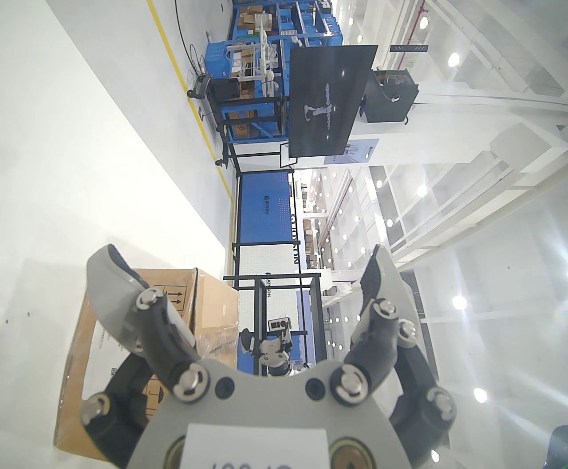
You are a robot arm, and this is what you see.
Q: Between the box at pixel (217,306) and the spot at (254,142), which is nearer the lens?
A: the box at pixel (217,306)
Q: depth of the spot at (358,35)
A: 400.0cm
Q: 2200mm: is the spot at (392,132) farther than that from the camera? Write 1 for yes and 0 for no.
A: 1
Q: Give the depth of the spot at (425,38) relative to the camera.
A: 331.2cm
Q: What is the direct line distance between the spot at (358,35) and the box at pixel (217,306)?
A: 583.1cm
